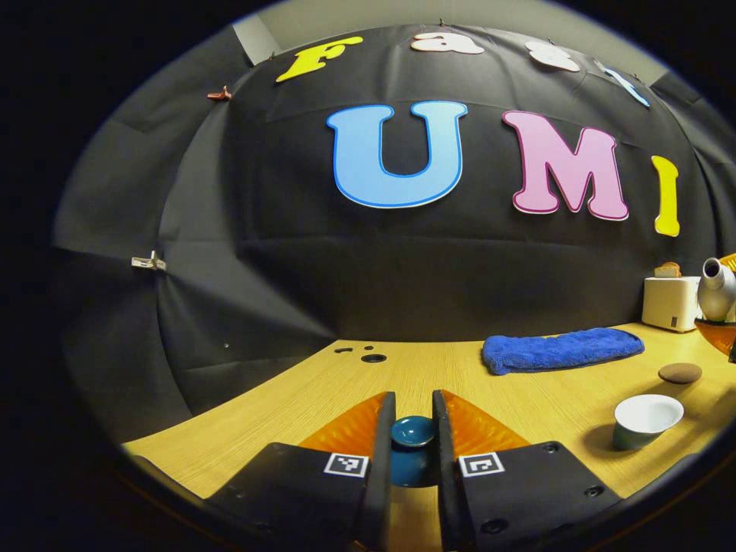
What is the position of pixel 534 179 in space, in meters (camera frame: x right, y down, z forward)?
(0.366, -0.260, 0.424)

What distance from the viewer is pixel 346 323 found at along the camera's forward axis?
0.618 meters

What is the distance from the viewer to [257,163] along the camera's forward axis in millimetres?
565

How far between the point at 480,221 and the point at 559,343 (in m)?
0.355

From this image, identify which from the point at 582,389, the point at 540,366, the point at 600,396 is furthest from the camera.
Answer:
the point at 540,366

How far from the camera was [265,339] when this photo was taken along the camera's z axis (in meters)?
0.594

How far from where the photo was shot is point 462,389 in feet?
1.035

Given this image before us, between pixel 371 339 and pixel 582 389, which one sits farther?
pixel 371 339

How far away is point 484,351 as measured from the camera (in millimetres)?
447

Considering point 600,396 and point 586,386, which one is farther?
point 586,386

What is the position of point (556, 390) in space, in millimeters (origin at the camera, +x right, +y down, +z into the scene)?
(267, 193, 241)

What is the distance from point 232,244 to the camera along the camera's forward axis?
22.98 inches

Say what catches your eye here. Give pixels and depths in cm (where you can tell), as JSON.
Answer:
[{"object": "blue towel", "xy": [561, 349], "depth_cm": 34.0}, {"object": "wooden desk", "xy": [414, 376], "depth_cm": 38.8}, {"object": "round brown coaster", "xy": [680, 372]}, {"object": "dark teal teacup lid", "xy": [412, 435], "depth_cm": 9.3}, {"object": "open teacup", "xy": [647, 419]}]

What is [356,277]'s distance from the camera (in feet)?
1.895

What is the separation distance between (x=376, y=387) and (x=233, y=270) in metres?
0.480

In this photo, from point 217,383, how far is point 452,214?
70.4 centimetres

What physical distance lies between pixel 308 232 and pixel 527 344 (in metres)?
0.576

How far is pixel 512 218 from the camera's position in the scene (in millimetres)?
462
